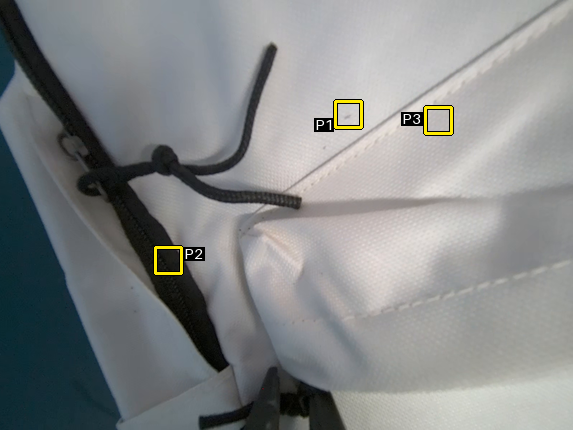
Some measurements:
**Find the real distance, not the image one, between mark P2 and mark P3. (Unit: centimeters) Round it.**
10 centimeters

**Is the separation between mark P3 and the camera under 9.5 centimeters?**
yes

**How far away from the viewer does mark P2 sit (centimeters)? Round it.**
9 centimeters

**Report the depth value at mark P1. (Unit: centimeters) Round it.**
8 centimeters

